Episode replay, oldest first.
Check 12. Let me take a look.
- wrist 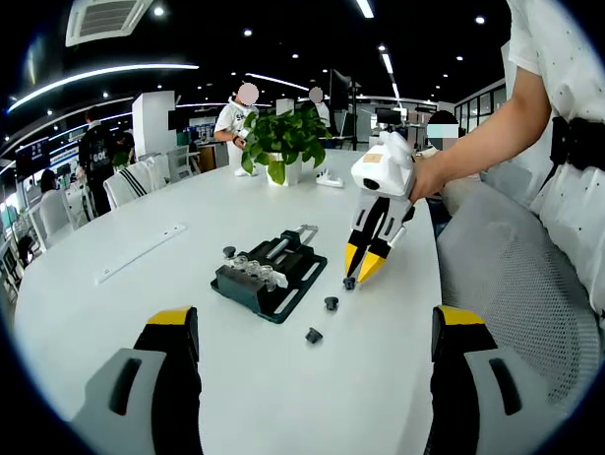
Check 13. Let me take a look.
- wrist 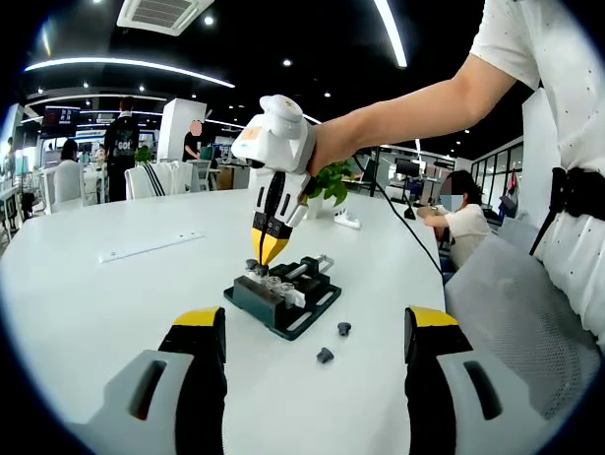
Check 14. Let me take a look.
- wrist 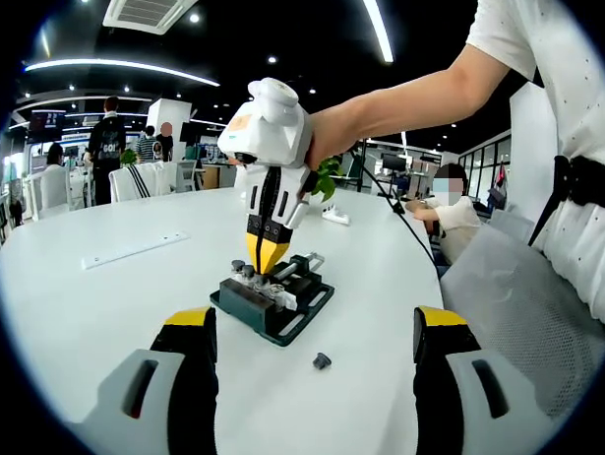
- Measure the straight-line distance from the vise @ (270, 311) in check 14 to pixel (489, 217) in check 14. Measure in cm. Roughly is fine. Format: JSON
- {"value_cm": 281}
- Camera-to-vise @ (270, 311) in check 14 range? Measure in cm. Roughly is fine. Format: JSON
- {"value_cm": 22}
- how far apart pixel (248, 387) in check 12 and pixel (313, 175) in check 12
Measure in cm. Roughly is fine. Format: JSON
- {"value_cm": 86}
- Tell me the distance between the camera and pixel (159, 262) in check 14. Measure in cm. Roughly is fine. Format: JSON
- {"value_cm": 34}
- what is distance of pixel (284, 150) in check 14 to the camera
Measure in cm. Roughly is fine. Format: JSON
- {"value_cm": 19}
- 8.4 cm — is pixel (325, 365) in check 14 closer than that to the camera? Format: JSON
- {"value": false}
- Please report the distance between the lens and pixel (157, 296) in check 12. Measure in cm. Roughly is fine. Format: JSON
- {"value_cm": 27}
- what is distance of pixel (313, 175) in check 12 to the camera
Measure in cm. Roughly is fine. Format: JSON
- {"value_cm": 92}
